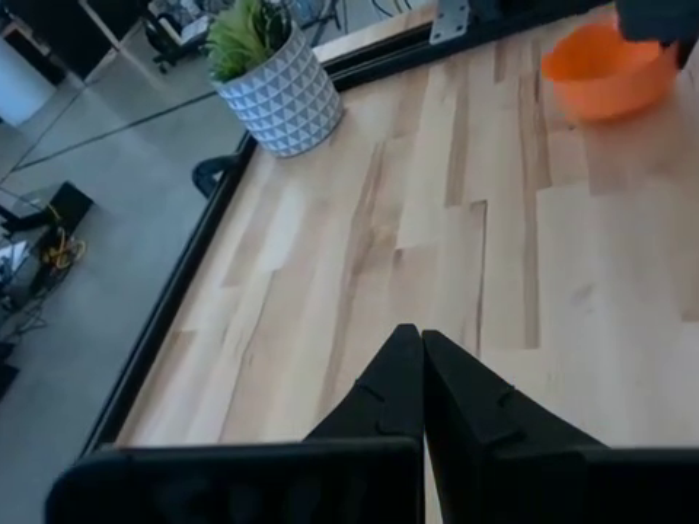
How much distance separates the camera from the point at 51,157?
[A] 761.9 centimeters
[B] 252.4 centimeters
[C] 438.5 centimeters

C

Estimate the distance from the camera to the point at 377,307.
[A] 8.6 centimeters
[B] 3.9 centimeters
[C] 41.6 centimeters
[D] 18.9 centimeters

C

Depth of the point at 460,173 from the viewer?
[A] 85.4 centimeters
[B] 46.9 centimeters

B

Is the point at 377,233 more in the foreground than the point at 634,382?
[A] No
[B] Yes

A

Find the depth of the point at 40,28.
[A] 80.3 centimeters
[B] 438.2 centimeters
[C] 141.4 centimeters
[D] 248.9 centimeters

B

